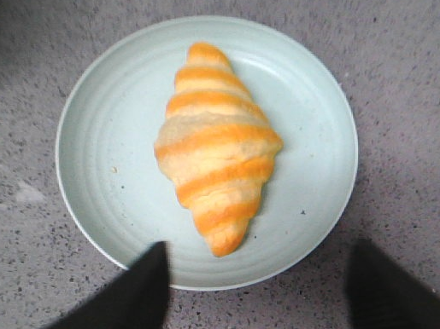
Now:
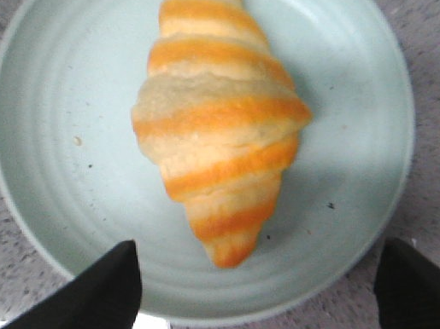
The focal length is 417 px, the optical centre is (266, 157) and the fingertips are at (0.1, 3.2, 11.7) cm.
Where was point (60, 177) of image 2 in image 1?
[101, 195]
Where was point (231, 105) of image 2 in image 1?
[221, 130]
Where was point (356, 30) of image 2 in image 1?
[316, 87]
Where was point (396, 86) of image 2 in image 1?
[347, 123]
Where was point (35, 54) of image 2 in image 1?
[87, 110]
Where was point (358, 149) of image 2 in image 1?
[322, 170]
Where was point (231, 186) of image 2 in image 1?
[223, 188]
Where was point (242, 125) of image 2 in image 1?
[229, 143]
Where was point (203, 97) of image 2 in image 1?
[203, 126]
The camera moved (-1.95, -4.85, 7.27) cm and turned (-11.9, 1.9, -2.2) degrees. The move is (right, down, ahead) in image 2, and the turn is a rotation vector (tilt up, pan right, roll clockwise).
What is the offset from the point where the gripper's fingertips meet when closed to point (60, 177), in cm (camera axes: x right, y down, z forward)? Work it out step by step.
In image 1: (101, 195)
Lens distortion: small
Corrected for the turn = (101, 195) rotated by (11.9, -1.9, 2.2) degrees = (84, 101)
Disparity in y = 101 - 177 = -76 px
Pixels from centre = 101 - 157 = -56 px
Depth = (focal length * move down - pixels from centre * move ahead) / disparity = (417 * (-4.85) - (-56) * 7.27) / (-76) = (-2022.45 - (-407.12)) / (-76) = -1615.33 / (-76) = 21.3 cm
Right of the camera = (x - centre x) * depth / focal length = (60 - 266) * 21.3 / 417 = -10.5 cm
Down from the camera = (y - centre y) * depth / focal length = (177 - 157) * 21.3 / 417 = 1.0 cm
From the fingertips = (right, down, depth) - fingertips = (-10.5, 1.0, 21.3) - (0.1, 3.2, 11.7) = (-10.6, -2.2, 9.6) cm
Between the fingers? no
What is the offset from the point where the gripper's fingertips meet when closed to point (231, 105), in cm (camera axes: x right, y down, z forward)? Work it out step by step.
In image 1: (221, 130)
Lens distortion: small
Corrected for the turn = (221, 130) rotated by (11.9, -1.9, 2.2) degrees = (208, 38)
Disparity in y = 38 - 105 = -67 px
Pixels from centre = 38 - 157 = -119 px
Depth = (focal length * move down - pixels from centre * move ahead) / disparity = (417 * (-4.85) - (-119) * 7.27) / (-67) = (-2022.45 - (-865.13)) / (-67) = -1157.32 / (-67) = 17.3 cm
Right of the camera = (x - centre x) * depth / focal length = (231 - 266) * 17.3 / 417 = -1.5 cm
Down from the camera = (y - centre y) * depth / focal length = (105 - 157) * 17.3 / 417 = -2.2 cm
From the fingertips = (right, down, depth) - fingertips = (-1.5, -2.2, 17.3) - (0.1, 3.2, 11.7) = (-1.6, -5.4, 5.6) cm
Between the fingers? no
